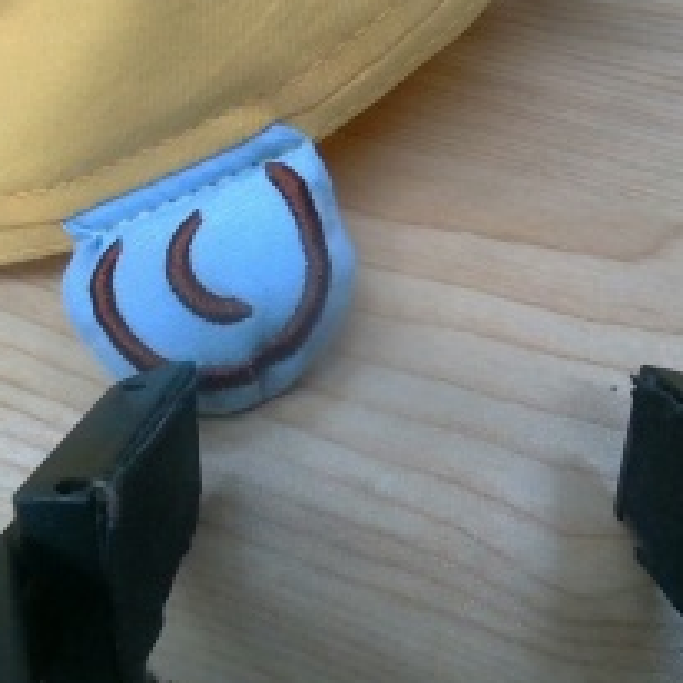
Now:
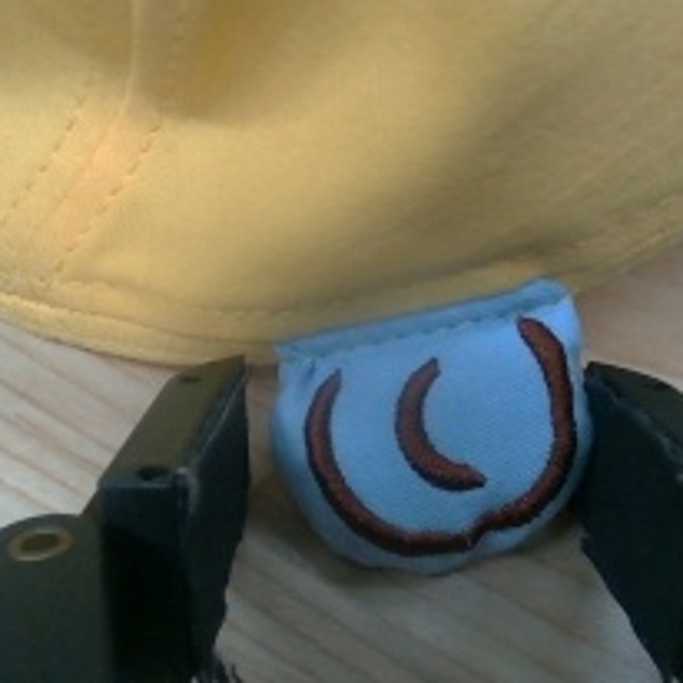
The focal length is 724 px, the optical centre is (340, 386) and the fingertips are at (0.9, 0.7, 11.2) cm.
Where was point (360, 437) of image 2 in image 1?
[138, 288]
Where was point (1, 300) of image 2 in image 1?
out of view
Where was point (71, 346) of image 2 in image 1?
out of view
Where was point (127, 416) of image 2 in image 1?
out of view
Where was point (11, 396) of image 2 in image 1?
out of view
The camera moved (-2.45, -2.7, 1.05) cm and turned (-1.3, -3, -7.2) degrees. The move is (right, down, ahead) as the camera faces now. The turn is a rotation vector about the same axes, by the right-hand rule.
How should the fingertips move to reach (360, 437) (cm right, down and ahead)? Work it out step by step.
Same point in image 1: (138, 288)
Lens distortion: small
With the camera's turn undone = (138, 288) rotated by (1.3, 3, 7.2) degrees = (192, 251)
Shift in y = 251 − 437 = -186 px
Pixels from centre = 251 − 386 = -135 px
Depth = (focal length × move down − pixels from centre × move ahead) ÷ shift = (724 × (-2.7) − (-135) × 1.05) ÷ (-186) = (-1954.8 − (-141.75)) ÷ (-186) = -1813.05 ÷ (-186) = 9.7 cm
Right of the camera = (x − centre x) × depth ÷ focal length = (360 − 340) × 9.7 ÷ 724 = 0.3 cm
Down from the camera = (y − centre y) × depth ÷ focal length = (437 − 386) × 9.7 ÷ 724 = 0.7 cm
Offset = (right, down, depth) − fingertips = (0.3, 0.7, 9.7) − (0.9, 0.7, 11.2) = (-0.6, 0.0, -1.5) cm
Would the fingertips close on that exact spot? yes
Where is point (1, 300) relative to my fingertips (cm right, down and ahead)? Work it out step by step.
Same point in image 1: out of view, so can't triangulate
Estimated depth ≈ 11.8 cm
Right of the camera = (x − centre x) × depth ÷ focal length = (1 − 340) × 11.8 ÷ 724 = -5.5 cm
Down from the camera = (y − centre y) × depth ÷ focal length = (300 − 386) × 11.8 ÷ 724 = -1.4 cm
Offset = (right, down, depth) − fingertips = (-5.5, -1.4, 11.8) − (0.9, 0.7, 11.2) = (-6.4, -2.1, 0.6) cm
Would the fingertips close on that exact spot? no
